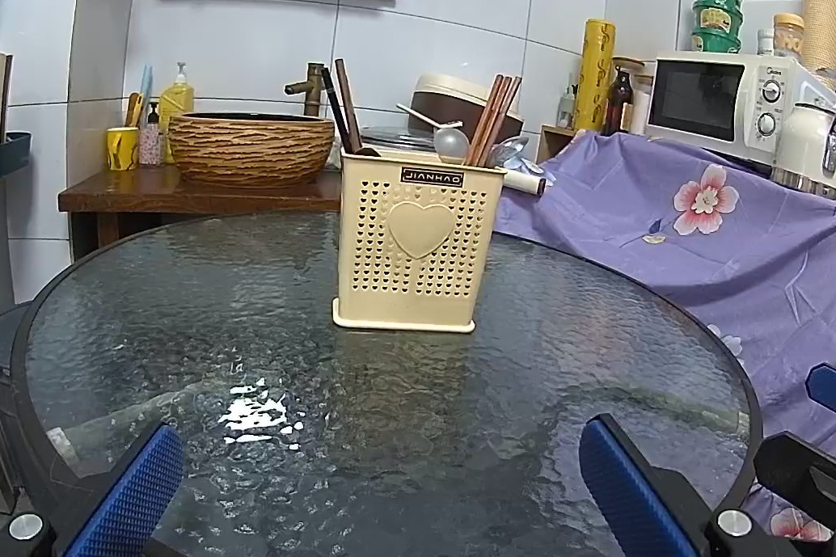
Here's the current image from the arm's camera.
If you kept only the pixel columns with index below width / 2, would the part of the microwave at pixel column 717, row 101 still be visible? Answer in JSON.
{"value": "no"}
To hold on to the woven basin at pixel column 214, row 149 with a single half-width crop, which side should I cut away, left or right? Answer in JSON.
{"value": "right"}
